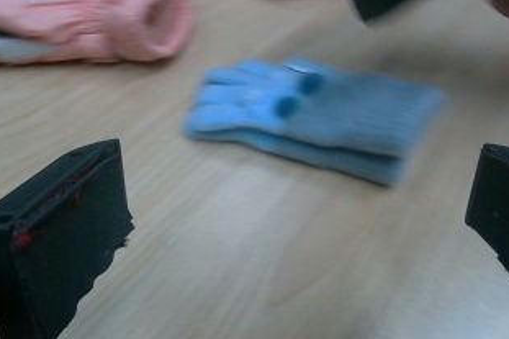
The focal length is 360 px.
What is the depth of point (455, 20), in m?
0.313
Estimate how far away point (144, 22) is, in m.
0.236
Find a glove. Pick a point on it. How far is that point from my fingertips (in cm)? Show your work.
Where the fingertips would meet: pixel (293, 166), depth ≈ 11.4 cm
Glove: pixel (318, 118), depth ≈ 18.4 cm
Forward = object depth - fingertip depth = 18.4 - 11.4 = 7.0 cm
Right of the fingertips ≈ 1.9 cm
Down from the fingertips ≈ -2.0 cm
Total distance = √(forward² + right² + down²) = √(7.0² + 1.9² + (-2.0)²) = 7.5 cm
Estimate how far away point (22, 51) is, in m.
0.251
